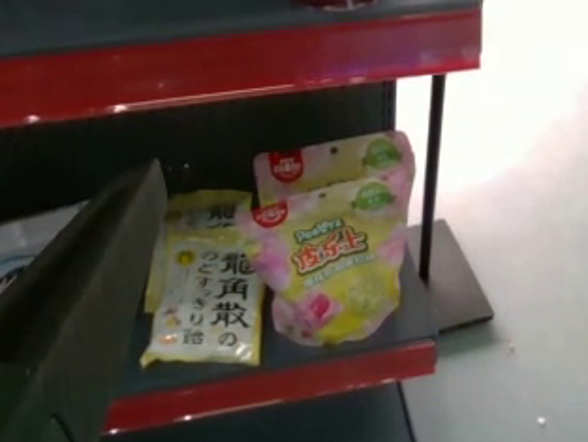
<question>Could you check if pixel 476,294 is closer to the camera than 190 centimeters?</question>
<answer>yes</answer>
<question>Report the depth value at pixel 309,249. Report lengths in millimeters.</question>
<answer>It's roughly 641 millimeters from the lens.</answer>
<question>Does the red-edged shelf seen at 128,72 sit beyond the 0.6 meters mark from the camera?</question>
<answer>no</answer>
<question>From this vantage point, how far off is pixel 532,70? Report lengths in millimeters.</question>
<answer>2099 millimeters from the camera.</answer>
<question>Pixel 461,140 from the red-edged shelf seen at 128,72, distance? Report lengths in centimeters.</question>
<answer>Approximately 162.8 centimeters.</answer>
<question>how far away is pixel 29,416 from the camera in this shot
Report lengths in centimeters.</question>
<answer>Looks like 7.6 centimeters.</answer>
